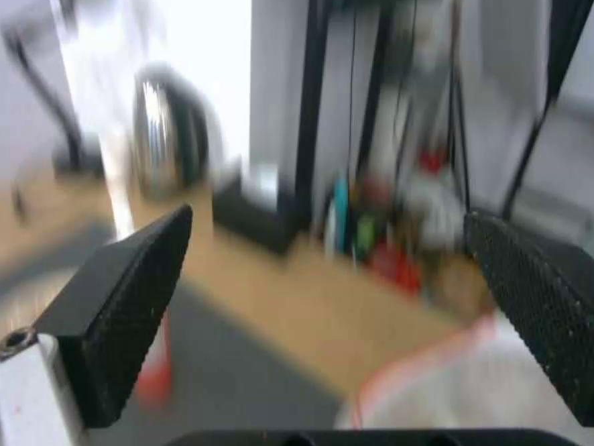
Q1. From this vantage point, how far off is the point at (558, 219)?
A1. Estimated at 256.4 centimetres.

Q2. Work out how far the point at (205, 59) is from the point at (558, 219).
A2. Just about 292.6 centimetres.

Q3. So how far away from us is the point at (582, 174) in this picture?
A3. The depth is 236.7 centimetres.

